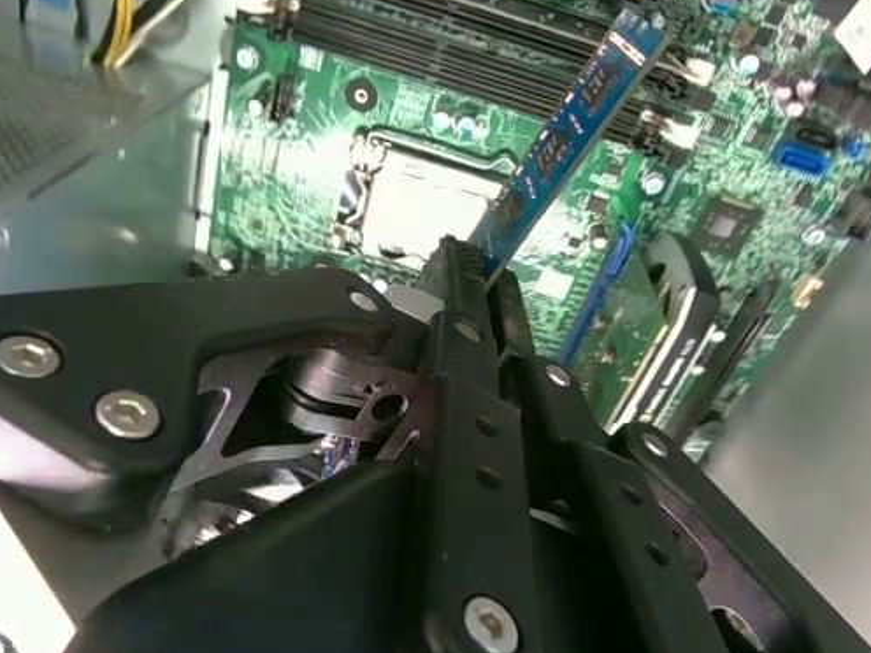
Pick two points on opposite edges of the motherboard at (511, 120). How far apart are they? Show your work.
Physical span ≈ 24.1 cm
Edges: (238, 9), (838, 253)
Span in the image = √((838 − 238)² + (253 − 9)²) = 648 px
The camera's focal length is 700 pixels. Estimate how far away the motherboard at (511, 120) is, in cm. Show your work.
Depth = focal length × physical span ÷ span in the image = 700 × 24.1 ÷ 648 = 26.0 cm
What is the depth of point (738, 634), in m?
0.10
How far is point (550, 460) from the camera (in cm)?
10.7
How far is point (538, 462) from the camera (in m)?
0.11
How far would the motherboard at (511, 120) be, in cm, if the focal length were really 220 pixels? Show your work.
Depth = focal length × physical span ÷ span in the image = 220 × 24.1 ÷ 648 = 8.2 cm
